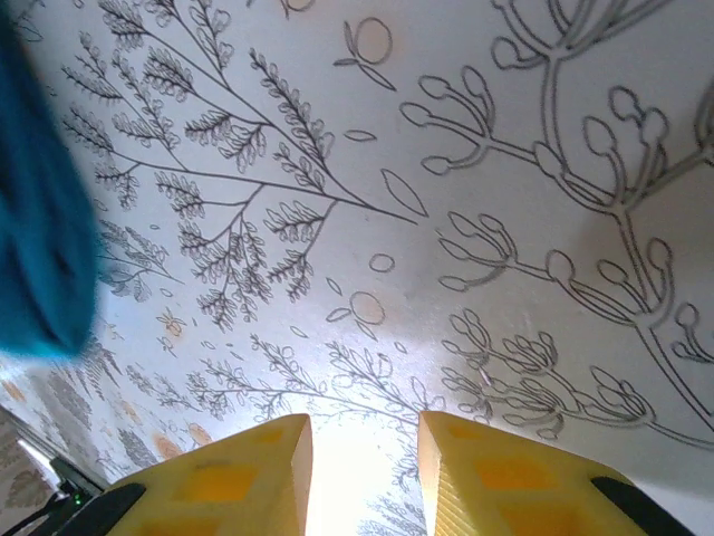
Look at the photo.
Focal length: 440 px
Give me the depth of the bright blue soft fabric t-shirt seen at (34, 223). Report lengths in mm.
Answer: Maybe 144 mm.
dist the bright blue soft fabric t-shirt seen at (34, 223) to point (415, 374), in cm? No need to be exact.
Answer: 13 cm
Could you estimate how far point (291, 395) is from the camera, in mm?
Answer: 138 mm from the camera.
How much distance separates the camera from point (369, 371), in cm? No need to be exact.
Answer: 11 cm, roughly.
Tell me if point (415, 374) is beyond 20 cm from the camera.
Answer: no
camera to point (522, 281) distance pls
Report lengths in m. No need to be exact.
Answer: Approximately 0.08 m.
